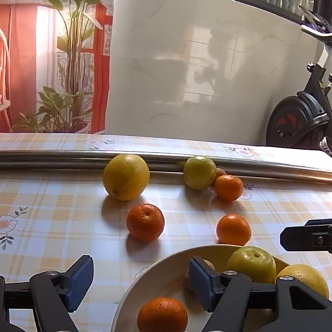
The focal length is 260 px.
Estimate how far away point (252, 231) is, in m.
0.297
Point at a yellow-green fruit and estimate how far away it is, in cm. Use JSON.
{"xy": [251, 264], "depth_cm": 19.3}
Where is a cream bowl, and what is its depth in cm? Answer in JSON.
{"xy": [145, 274], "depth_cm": 19.9}
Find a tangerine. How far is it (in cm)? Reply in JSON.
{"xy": [162, 315], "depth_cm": 16.2}
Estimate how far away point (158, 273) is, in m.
0.208
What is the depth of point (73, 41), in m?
0.868
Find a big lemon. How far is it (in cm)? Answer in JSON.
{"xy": [126, 177], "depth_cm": 29.3}
